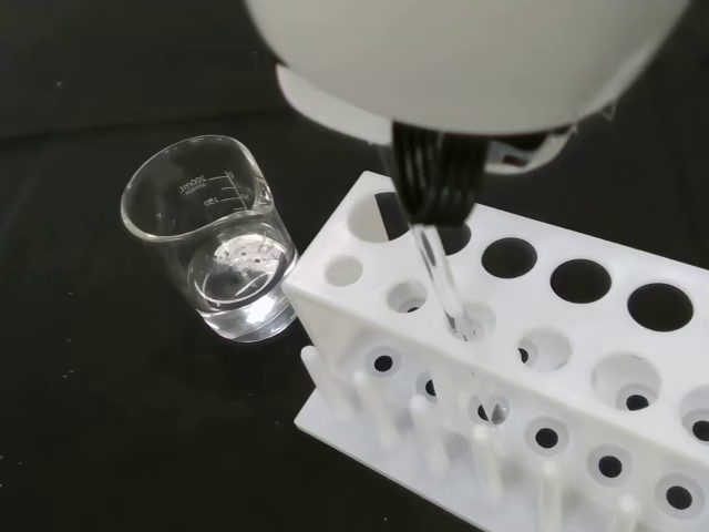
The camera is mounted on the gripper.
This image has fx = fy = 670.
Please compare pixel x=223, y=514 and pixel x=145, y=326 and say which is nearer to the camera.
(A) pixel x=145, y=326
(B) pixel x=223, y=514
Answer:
(B) pixel x=223, y=514
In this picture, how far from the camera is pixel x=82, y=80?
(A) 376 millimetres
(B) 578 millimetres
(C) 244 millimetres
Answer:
(B) 578 millimetres
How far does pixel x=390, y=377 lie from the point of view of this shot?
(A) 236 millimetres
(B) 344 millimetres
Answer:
(B) 344 millimetres
